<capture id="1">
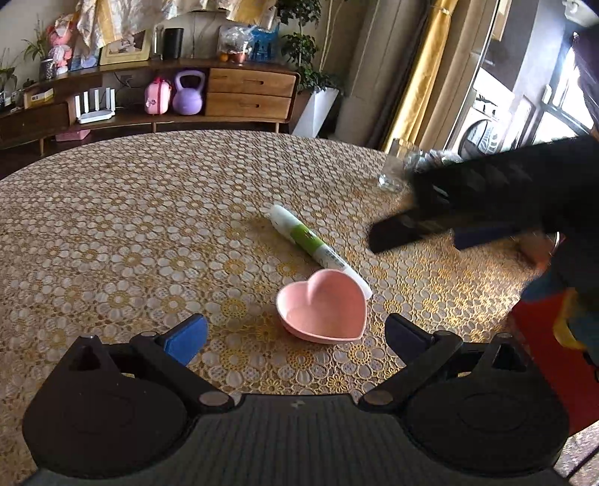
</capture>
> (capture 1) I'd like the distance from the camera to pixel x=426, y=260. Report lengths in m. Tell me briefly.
Maybe 0.320 m.
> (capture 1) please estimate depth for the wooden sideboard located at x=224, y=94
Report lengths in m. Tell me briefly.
Estimated at 1.351 m.
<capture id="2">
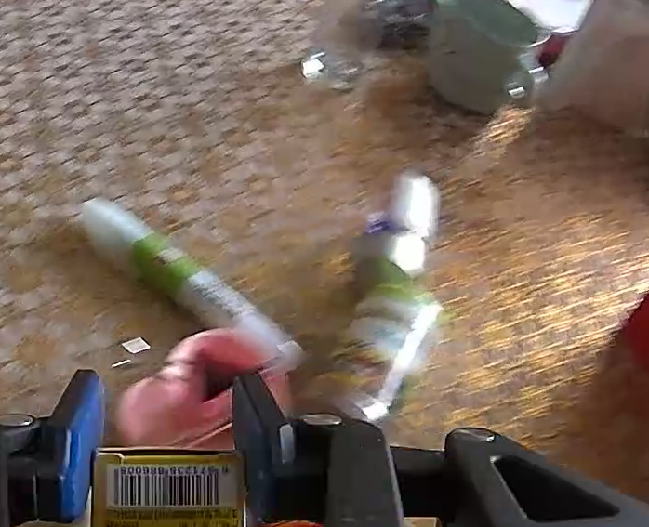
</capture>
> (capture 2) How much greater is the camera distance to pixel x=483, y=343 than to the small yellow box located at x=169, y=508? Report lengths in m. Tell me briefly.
0.263 m farther.
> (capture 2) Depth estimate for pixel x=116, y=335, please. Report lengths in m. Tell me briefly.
Approximately 0.329 m.
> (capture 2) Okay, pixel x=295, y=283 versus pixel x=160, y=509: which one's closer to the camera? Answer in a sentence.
That would be pixel x=160, y=509.
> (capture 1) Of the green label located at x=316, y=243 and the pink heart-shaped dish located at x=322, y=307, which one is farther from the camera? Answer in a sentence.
It's the green label.
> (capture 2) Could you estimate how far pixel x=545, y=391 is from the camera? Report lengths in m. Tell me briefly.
0.373 m from the camera.
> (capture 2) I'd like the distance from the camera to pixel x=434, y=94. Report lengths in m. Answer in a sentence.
It's about 0.541 m away.
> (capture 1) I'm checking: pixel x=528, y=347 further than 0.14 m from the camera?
Yep
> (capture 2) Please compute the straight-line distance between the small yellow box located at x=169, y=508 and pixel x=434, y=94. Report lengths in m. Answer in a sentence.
It comes to 0.470 m.
